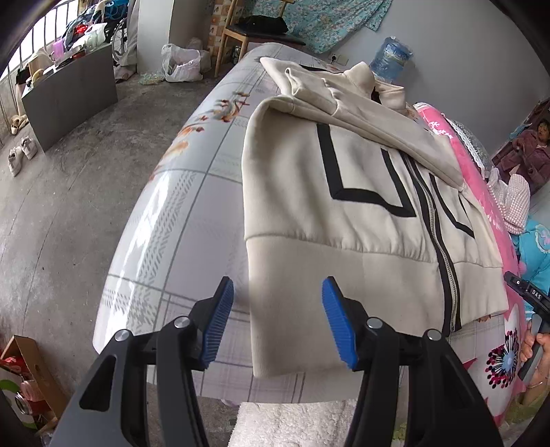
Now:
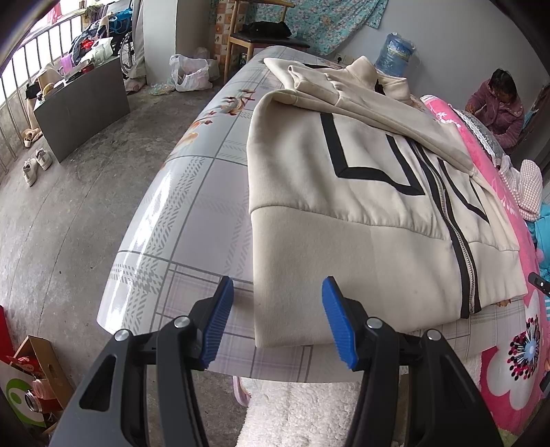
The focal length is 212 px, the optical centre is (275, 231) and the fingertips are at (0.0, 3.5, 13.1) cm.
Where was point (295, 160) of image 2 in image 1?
[292, 180]
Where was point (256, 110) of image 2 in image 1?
[252, 119]
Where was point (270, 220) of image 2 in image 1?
[267, 251]
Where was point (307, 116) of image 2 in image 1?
[303, 126]
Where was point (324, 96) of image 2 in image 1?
[322, 105]
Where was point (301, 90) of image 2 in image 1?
[299, 97]
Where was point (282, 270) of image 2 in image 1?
[278, 303]
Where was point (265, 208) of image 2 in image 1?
[262, 238]
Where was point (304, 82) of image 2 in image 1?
[302, 89]
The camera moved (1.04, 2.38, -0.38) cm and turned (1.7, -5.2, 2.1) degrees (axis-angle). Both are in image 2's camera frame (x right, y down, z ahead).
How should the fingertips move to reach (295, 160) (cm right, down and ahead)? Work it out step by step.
Same point in image 1: (292, 180)
Lens distortion: too large to triangulate
Depth by eye ≈ 17.2 cm
Right of the camera ≈ 1.7 cm
Down from the camera ≈ -6.0 cm
From the fingertips = (right, down, depth) - fingertips = (1.7, -6.0, 17.2) - (0.0, 3.5, 13.1) = (1.7, -9.5, 4.1) cm
If I closed now, would that point be between the fingertips? no
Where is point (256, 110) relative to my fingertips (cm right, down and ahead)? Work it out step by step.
Same point in image 1: (252, 119)
Lens distortion: too large to triangulate
Depth by eye ≈ 19.3 cm
Right of the camera ≈ -1.9 cm
Down from the camera ≈ -12.6 cm
From the fingertips = (right, down, depth) - fingertips = (-1.9, -12.6, 19.3) - (0.0, 3.5, 13.1) = (-1.9, -16.1, 6.2) cm
If I closed now, would that point be between the fingertips? no
